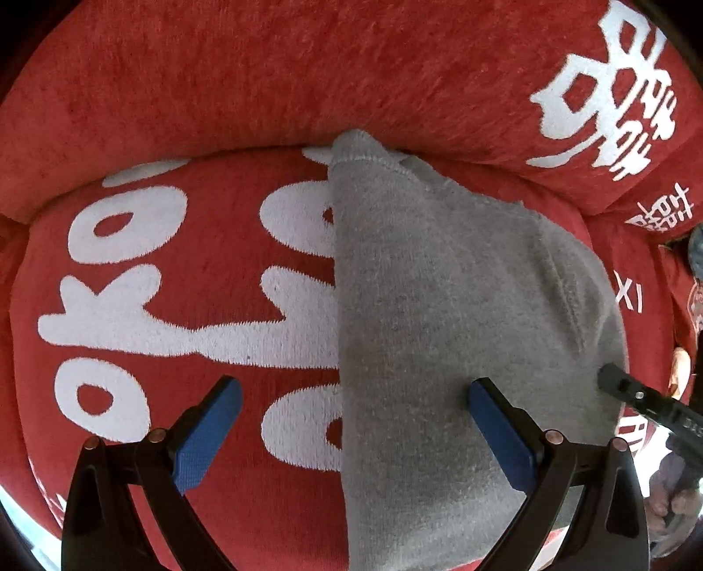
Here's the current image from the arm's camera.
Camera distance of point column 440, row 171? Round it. That's 21 centimeters.
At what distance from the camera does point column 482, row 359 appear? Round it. Close to 12 centimeters.
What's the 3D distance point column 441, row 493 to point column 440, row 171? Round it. Around 23 centimeters, point to point.
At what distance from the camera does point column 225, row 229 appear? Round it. Approximately 17 centimeters.
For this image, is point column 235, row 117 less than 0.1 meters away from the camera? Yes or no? No.
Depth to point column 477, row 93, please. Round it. About 11 centimeters from the camera.
